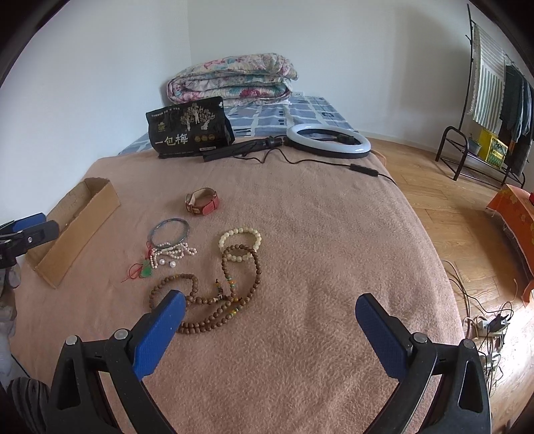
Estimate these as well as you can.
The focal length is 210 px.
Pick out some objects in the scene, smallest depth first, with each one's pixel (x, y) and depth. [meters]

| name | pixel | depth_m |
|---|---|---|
| brown wooden bead necklace | [231, 304] | 0.224 |
| pearl necklace | [176, 252] | 0.275 |
| red leather bracelet | [191, 199] | 0.340 |
| black snack bag | [192, 129] | 0.458 |
| white ring light | [325, 149] | 0.461 |
| folded floral quilt | [262, 79] | 0.888 |

